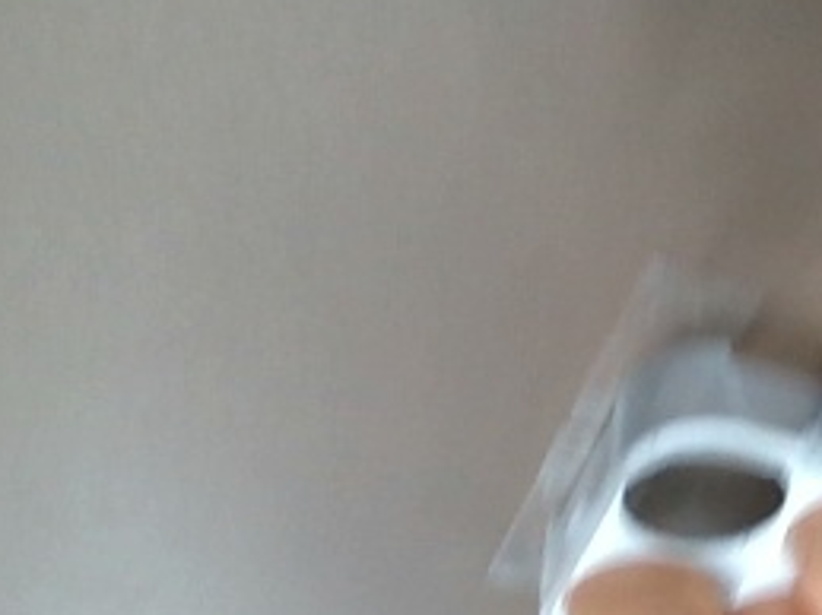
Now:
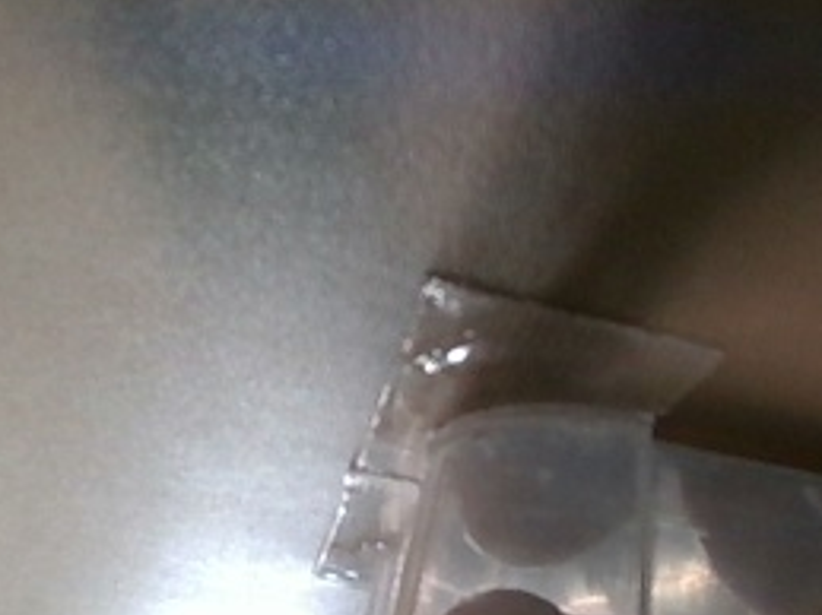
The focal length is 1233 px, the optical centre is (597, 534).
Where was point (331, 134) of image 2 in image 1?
[643, 181]
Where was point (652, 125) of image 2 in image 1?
[756, 167]
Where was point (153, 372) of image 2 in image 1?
[499, 347]
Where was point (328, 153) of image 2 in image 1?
[639, 191]
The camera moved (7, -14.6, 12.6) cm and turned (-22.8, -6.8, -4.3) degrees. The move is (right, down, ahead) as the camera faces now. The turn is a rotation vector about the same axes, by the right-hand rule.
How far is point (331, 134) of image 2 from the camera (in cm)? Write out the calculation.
In image 1: (643, 181)
Lens distortion: small
With the camera's turn undone = (643, 181) rotated by (22.8, 6.8, 4.3) degrees = (876, -455)
Parallax in y = -455 - 134 = -589 px
Pixels from centre = -455 - 534 = -989 px
Depth = (focal length * move down - pixels from centre * move ahead) / parallax = (1233 * (-14.6) - (-989) * 12.6) / (-589) = (-18001.8 - (-12461.4)) / (-589) = -5540.4 / (-589) = 9.4 cm
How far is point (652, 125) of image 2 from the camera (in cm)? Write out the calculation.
In image 1: (756, 167)
Lens distortion: small
With the camera's turn undone = (756, 167) rotated by (22.8, 6.8, 4.3) degrees = (1024, -475)
Parallax in y = -475 - 125 = -600 px
Pixels from centre = -475 - 534 = -1009 px
Depth = (focal length * move down - pixels from centre * move ahead) / parallax = (1233 * (-14.6) - (-1009) * 12.6) / (-600) = (-18001.8 - (-12713.4)) / (-600) = -5288.4 / (-600) = 8.8 cm
